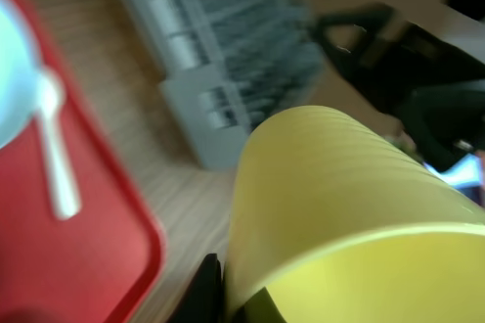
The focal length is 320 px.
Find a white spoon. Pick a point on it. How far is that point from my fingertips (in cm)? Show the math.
Where the fingertips would meet: pixel (226, 269), depth ≈ 9.5 cm
White spoon: pixel (63, 184), depth ≈ 31.7 cm
Forward = object depth − fingertip depth = 31.7 − 9.5 = 22.2 cm
Right of the fingertips ≈ -16.6 cm
Down from the fingertips ≈ -0.6 cm
Straight-line distance = √(forward² + right² + down²) = √(22.2² + (-16.6)² + (-0.6)²) = 27.7 cm
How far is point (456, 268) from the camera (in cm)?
8.5
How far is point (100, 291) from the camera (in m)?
0.342
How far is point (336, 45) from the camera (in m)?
0.260
